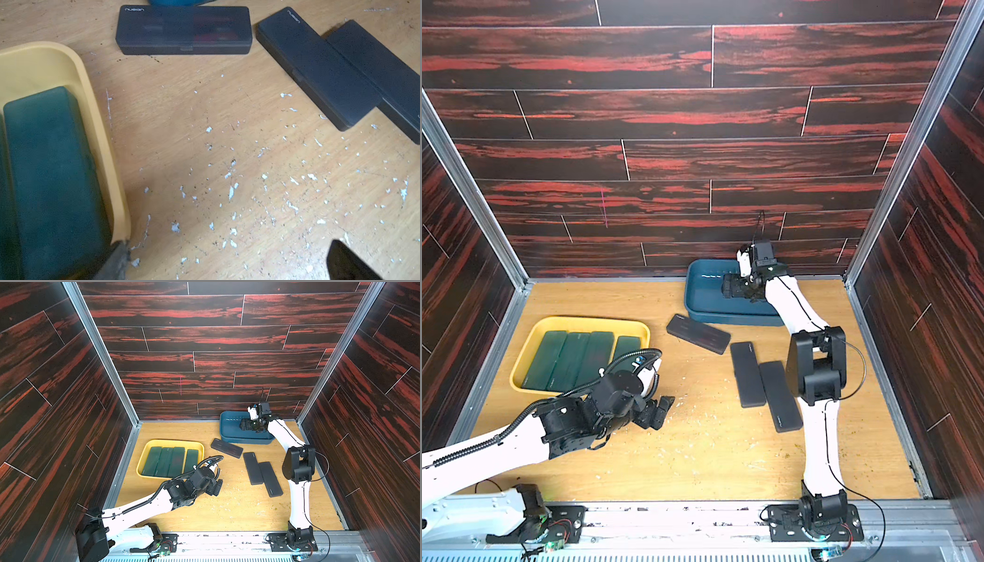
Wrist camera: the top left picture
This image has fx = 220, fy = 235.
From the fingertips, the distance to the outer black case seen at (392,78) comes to 34 centimeters.
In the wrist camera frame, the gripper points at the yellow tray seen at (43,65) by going up.
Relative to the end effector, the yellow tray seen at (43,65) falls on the left.
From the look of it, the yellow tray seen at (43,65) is 25 centimeters from the camera.
